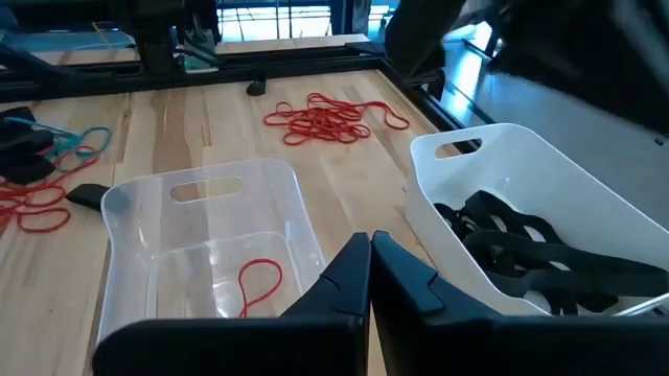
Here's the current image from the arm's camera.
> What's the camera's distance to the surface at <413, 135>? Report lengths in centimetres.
47.0 centimetres
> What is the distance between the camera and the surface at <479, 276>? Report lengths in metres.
0.244 metres
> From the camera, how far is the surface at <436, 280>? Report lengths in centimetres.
7.1 centimetres
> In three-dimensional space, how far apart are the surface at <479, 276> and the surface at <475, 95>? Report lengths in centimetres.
264.8 centimetres
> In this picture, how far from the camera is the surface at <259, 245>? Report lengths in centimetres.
31.5 centimetres
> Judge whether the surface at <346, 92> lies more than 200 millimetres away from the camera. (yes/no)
yes
